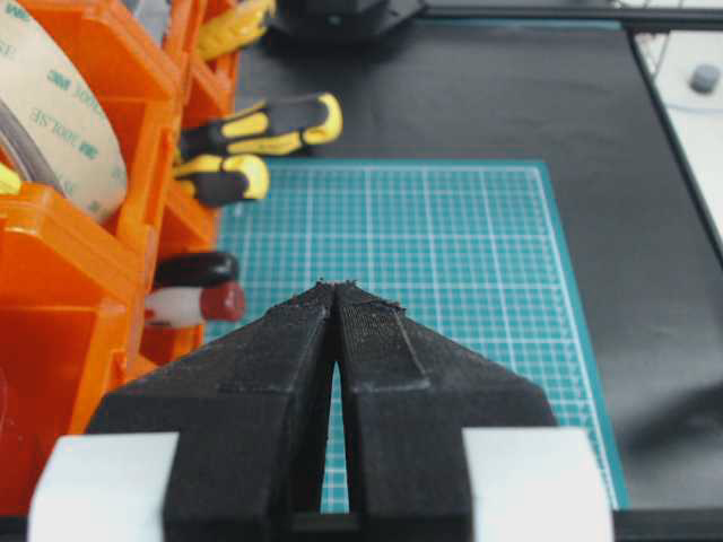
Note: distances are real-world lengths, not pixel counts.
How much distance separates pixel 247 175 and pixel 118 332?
15.8 centimetres

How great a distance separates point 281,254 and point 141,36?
0.938 ft

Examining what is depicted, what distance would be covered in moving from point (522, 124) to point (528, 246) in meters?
0.147

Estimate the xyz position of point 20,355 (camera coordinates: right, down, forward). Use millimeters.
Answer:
(-113, 31, 248)

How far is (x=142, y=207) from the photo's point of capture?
259 mm

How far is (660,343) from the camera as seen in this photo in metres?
0.521

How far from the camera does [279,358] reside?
95 mm

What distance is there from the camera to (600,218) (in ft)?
1.947

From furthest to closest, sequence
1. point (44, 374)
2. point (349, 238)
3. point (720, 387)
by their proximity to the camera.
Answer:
point (349, 238) → point (720, 387) → point (44, 374)

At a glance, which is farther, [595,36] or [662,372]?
[595,36]

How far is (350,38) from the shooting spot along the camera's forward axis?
0.712 metres

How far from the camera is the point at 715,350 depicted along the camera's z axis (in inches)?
20.44

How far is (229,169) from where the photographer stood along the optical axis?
372 mm

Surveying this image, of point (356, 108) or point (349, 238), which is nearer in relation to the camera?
point (349, 238)

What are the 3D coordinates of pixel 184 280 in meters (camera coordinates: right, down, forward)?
(-0.077, 0.007, 0.339)

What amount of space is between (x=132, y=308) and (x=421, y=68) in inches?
21.13

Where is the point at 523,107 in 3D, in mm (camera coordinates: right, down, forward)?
(165, -150, 676)

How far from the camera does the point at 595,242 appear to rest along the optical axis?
1.897 ft

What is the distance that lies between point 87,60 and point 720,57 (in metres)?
2.018

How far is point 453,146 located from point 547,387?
245 mm

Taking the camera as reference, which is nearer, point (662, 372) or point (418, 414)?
point (418, 414)

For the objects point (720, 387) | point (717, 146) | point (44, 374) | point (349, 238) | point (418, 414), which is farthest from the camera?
point (717, 146)

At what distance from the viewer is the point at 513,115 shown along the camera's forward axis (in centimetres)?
66.9
